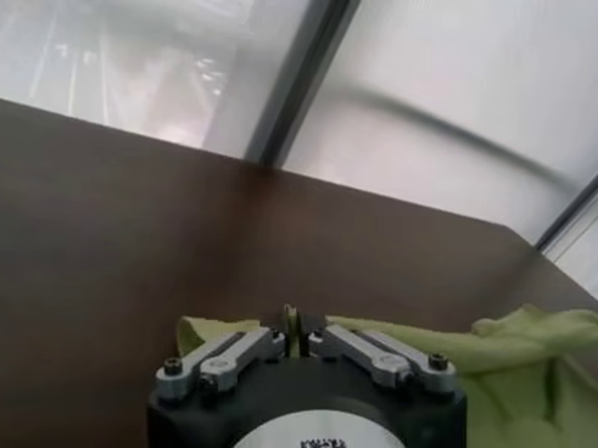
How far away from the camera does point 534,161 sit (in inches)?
49.65

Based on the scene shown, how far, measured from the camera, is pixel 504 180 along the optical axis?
127.0cm

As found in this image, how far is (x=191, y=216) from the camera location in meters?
0.446

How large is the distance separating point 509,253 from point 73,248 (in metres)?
0.817

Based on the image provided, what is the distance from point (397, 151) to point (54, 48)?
0.764 metres

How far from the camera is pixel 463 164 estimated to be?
1149mm

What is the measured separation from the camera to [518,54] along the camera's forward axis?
0.974m

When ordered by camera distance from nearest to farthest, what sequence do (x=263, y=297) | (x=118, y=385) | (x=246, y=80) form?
(x=118, y=385), (x=263, y=297), (x=246, y=80)

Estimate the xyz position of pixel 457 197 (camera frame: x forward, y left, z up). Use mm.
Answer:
(1231, -475, 79)

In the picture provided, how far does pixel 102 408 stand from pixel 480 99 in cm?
105.5

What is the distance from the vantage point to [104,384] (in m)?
0.249

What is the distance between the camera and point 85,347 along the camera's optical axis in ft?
0.863

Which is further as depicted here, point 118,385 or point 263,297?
point 263,297

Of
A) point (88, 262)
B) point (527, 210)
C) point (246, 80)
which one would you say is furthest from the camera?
point (527, 210)

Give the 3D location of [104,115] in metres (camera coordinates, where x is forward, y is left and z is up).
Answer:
(0.662, 0.332, 0.185)

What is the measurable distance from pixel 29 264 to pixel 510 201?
1.390 metres

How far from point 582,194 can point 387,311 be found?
53.13 inches

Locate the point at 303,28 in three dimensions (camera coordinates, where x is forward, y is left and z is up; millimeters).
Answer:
(716, -8, 349)

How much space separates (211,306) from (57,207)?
171 mm

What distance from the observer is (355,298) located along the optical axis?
462 millimetres

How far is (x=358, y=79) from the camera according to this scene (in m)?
0.851

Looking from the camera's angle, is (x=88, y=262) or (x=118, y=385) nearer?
(x=118, y=385)

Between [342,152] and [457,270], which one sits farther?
[342,152]
